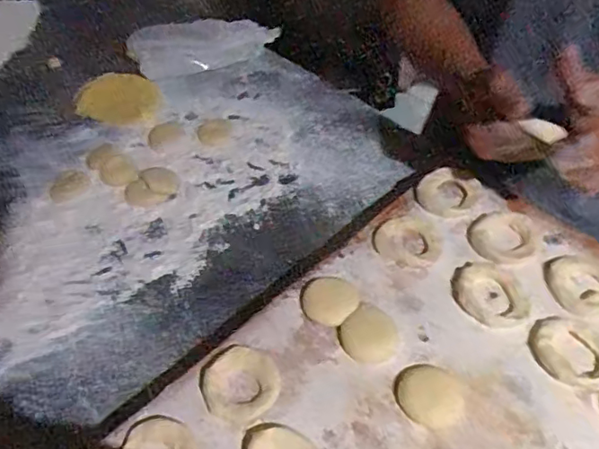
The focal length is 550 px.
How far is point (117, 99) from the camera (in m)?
0.855
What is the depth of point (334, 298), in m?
0.545
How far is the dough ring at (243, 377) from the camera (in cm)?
49.3
